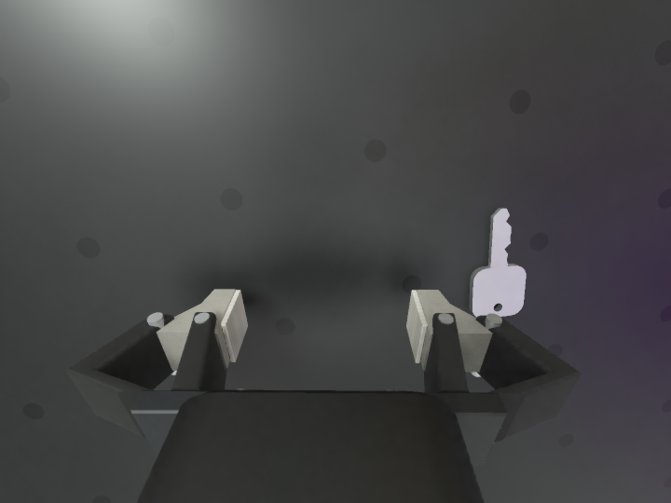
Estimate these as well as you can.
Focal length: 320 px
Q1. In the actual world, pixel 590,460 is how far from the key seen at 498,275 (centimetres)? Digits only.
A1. 13.4

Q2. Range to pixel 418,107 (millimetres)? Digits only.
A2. 118

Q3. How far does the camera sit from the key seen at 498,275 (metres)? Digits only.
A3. 0.136

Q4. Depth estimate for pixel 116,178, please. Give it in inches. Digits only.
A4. 4.6

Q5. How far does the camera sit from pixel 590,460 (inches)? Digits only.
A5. 6.9

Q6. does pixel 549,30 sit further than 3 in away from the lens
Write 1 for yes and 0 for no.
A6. 1

